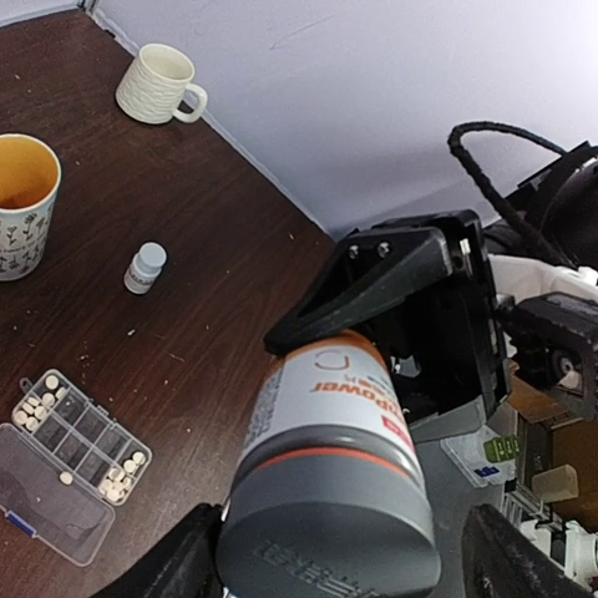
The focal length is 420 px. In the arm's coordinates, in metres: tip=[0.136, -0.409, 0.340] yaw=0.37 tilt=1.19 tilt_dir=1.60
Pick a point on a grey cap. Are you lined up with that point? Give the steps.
Grey cap: at (330, 525)
Where the gripper would land, going straight down: (346, 528)
Offset right in the picture ≈ -0.017 m
Offset up in the picture ≈ -0.002 m
Picture right, in the arm's axes = (cos(yaw), sin(yaw)) = (cos(0.37), sin(0.37)) = (0.932, 0.362)
Picture up, in the arm's axes = (-sin(yaw), cos(yaw)) = (-0.362, 0.932)
Move = offset right × picture right + offset up × picture up = -0.017 × (0.932, 0.362) + (-0.002) × (-0.362, 0.932) = (-0.015, -0.008) m
New position = tip + move = (0.136, -0.409) + (-0.015, -0.008) = (0.121, -0.417) m
Length of the move = √((-0.015)² + (-0.008)²) = 0.017 m
Lined up (within 0.02 m)? 0.017 < 0.02, so yes
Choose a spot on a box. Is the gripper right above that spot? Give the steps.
Box: at (57, 467)
Where the gripper would land, going straight down: (346, 528)
Offset right in the picture ≈ -0.060 m
Offset up in the picture ≈ 0.050 m
Picture right, in the arm's axes = (cos(yaw), sin(yaw)) = (cos(0.37), sin(0.37)) = (0.932, 0.362)
Picture up, in the arm's axes = (-sin(yaw), cos(yaw)) = (-0.362, 0.932)
Move = offset right × picture right + offset up × picture up = -0.060 × (0.932, 0.362) + 0.050 × (-0.362, 0.932) = (-0.074, 0.025) m
New position = tip + move = (0.136, -0.409) + (-0.074, 0.025) = (0.062, -0.384) m
Length of the move = √((-0.074)² + 0.025²) = 0.078 m
Lined up (within 0.02 m)? 0.078 ≥ 0.02, so no
